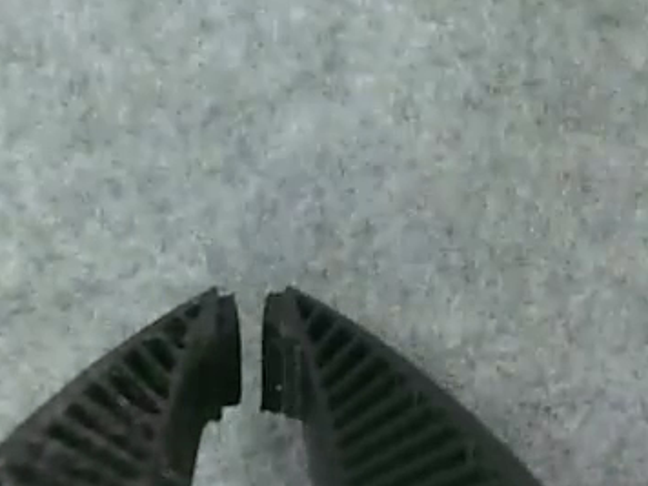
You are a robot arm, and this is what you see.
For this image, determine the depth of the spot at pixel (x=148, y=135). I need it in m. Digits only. 0.135
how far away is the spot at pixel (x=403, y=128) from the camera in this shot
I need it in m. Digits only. 0.141
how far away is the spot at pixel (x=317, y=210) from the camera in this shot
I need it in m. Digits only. 0.138
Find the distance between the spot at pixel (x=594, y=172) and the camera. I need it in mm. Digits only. 145
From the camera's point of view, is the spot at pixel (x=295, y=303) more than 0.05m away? Yes
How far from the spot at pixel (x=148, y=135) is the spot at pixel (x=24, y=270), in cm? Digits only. 2.9
